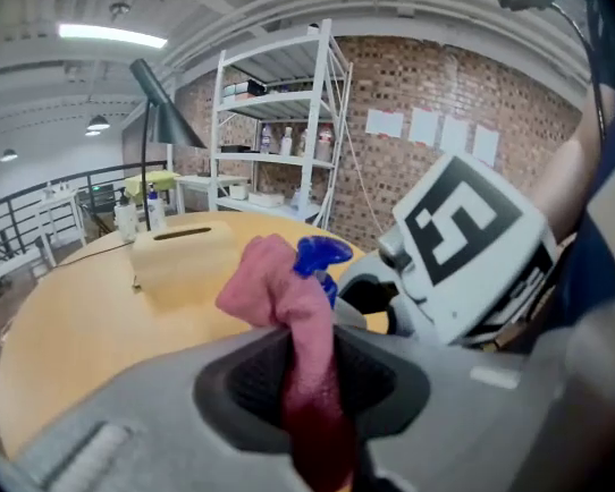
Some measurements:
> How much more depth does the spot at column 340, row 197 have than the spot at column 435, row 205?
139.3 cm
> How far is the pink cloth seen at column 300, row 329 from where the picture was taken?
9.8 cm
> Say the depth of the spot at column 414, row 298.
9.5 cm
